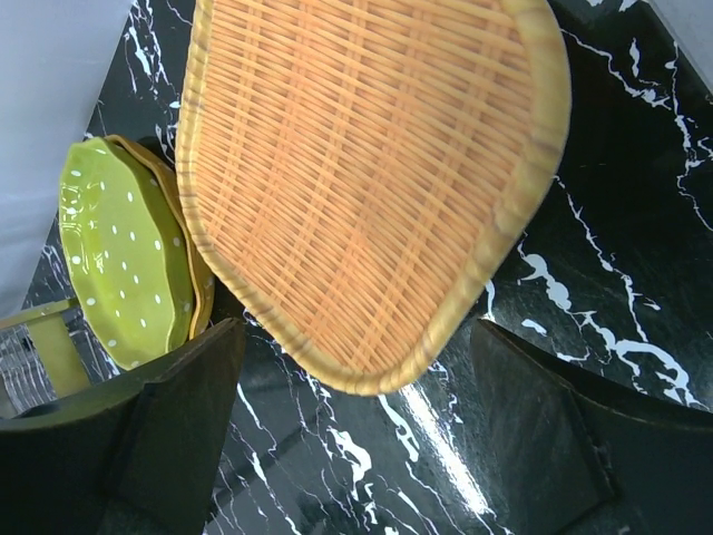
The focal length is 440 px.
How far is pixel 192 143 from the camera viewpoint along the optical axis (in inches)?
10.67

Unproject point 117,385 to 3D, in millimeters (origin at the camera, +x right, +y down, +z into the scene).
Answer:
(-50, 23, 88)

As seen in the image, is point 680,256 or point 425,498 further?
point 425,498

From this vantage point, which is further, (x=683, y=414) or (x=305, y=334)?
(x=305, y=334)

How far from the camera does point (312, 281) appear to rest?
0.771 feet

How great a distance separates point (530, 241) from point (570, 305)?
0.108 ft

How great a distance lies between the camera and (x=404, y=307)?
198mm

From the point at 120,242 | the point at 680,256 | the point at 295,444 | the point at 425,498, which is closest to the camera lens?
the point at 680,256

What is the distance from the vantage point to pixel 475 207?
17.5 cm

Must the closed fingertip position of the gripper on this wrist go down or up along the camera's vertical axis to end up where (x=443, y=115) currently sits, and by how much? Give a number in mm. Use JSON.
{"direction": "up", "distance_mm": 84}

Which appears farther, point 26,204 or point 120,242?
point 26,204

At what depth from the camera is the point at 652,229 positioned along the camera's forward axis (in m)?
0.16

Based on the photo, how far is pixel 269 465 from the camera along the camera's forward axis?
0.37m

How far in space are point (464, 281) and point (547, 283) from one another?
1.84 inches

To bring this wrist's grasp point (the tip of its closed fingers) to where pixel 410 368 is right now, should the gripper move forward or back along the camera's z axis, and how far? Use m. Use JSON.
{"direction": "forward", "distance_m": 0.047}

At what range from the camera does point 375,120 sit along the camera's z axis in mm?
196

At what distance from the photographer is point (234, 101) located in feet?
0.79

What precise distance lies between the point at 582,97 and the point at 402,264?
9.7 cm

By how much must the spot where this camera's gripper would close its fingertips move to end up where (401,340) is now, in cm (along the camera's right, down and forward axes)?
(2.0, 1.2, 5.1)

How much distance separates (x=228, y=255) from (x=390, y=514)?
20.5 cm

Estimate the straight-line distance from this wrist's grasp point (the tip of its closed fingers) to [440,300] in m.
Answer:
0.05

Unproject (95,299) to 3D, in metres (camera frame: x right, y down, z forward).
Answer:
(-0.254, 0.026, 0.413)

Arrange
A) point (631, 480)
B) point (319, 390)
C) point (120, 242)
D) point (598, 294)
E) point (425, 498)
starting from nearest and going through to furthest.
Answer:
point (631, 480) < point (598, 294) < point (425, 498) < point (319, 390) < point (120, 242)

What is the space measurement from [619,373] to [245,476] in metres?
0.34

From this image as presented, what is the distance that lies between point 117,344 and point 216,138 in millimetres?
245

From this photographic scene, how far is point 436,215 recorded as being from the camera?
18.5 cm

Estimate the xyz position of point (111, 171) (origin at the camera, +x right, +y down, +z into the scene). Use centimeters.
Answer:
(-19.5, -7.9, 33.9)
